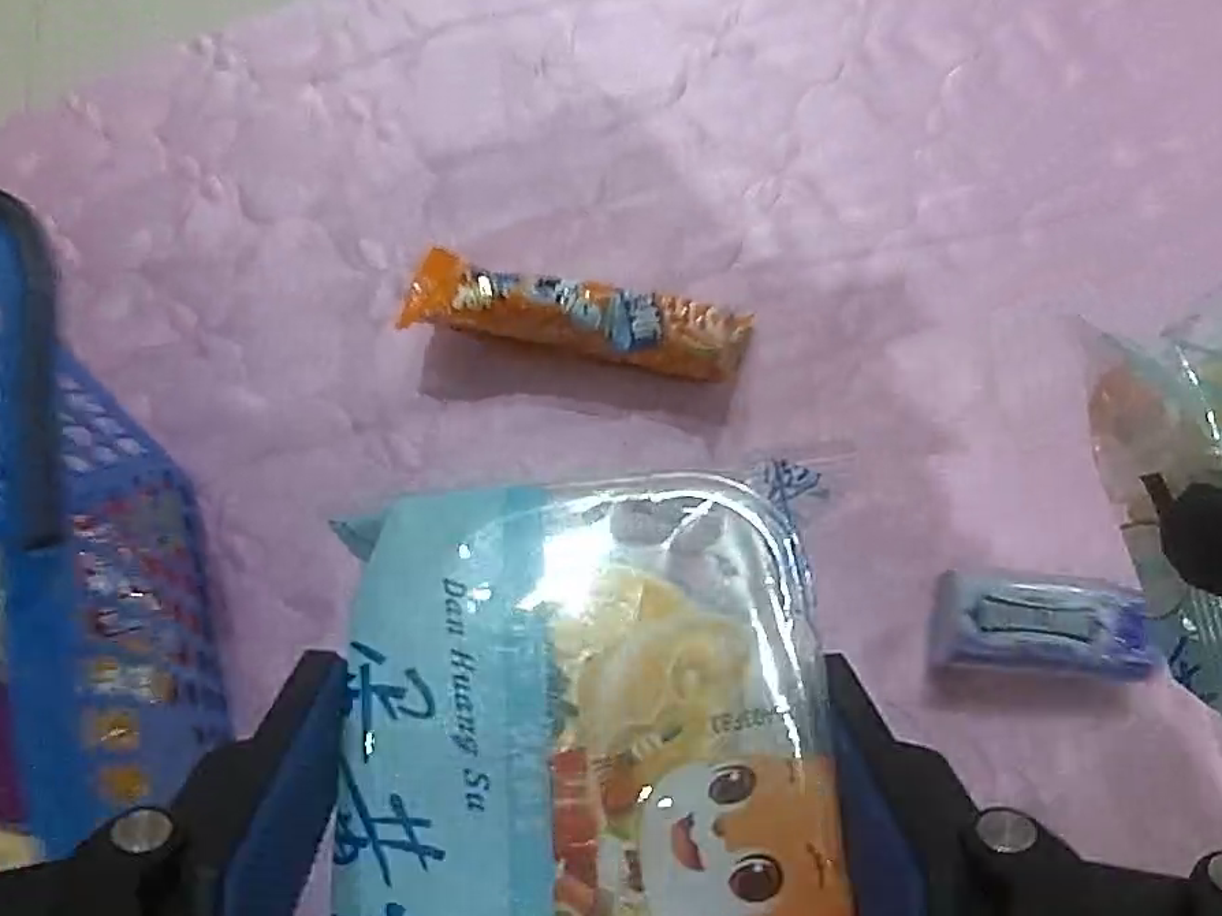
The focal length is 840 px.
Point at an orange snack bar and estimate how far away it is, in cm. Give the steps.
Pixel: (577, 317)
Endpoints: (409, 285), (745, 348)
Span in pixels = sqrt((745 - 409)^2 + (348 - 285)^2) = 342 px
Real span ≈ 10.5 cm
Distance = focal length * real span / span in pixels = 840 * 10.5 / 342 = 25.8 cm
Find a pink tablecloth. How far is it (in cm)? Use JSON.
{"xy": [830, 103], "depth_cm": 29.9}
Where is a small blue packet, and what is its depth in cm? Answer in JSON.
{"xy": [1042, 622], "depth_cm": 21.7}
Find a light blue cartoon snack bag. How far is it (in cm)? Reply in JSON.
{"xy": [584, 704], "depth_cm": 10.8}
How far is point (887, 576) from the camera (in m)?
0.243
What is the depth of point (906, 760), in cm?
8.9
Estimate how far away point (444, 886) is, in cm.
9.6
